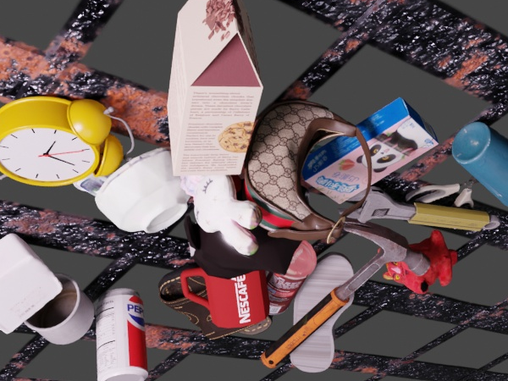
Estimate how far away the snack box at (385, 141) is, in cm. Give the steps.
Opposite edges: (310, 186), (419, 115)
True size across the view ≈ 16.0 cm
Apparent size = √((419 − 310)² + (186 − 115)²) = 130 px
Focal length ≈ 780 px
Distance from the camera = focal length × true size / apparent size = 780 × 16.0 / 130 = 96.0 cm
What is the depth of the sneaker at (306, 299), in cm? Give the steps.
Opposite edges: (337, 253), (301, 371)
True size across the view ≈ 19.8 cm
Apparent size = √((337 − 301)² + (371 − 253)²) = 123 px
Distance from the camera = focal length × true size / apparent size = 780 × 19.8 / 123 = 125.6 cm
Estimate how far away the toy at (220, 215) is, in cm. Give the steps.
Opposite edges: (187, 175), (251, 254)
True size across the view ≈ 10.9 cm
Apparent size = √((251 − 187)² + (254 − 175)²) = 102 px
Distance from the camera = focal length × true size / apparent size = 780 × 10.9 / 102 = 83.4 cm
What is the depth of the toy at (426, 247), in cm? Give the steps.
Opposite edges: (384, 278), (441, 232)
True size across the view ≈ 11.5 cm
Apparent size = √((441 − 384)² + (278 − 232)²) = 73 px
Distance from the camera = focal length × true size / apparent size = 780 × 11.5 / 73 = 122.9 cm
